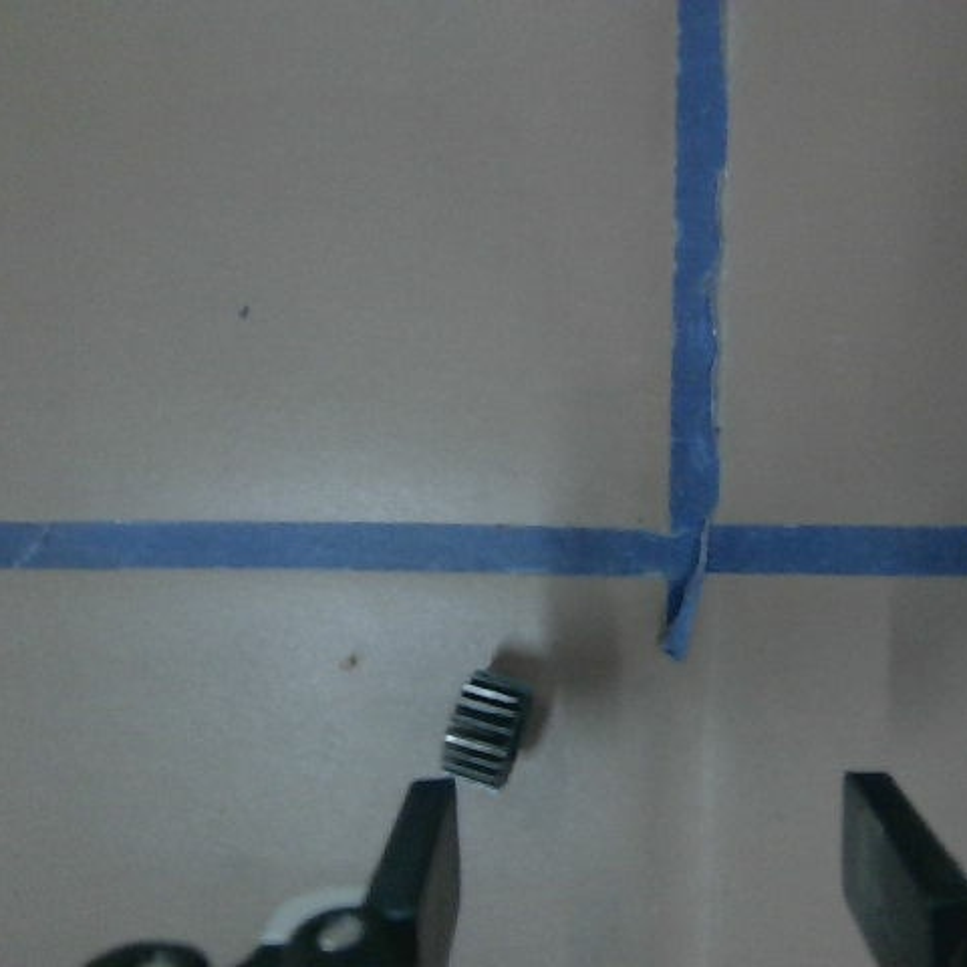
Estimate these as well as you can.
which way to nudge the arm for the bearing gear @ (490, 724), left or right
Left!
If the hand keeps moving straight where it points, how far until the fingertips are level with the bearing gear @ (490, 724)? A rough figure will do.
It's 1 in.
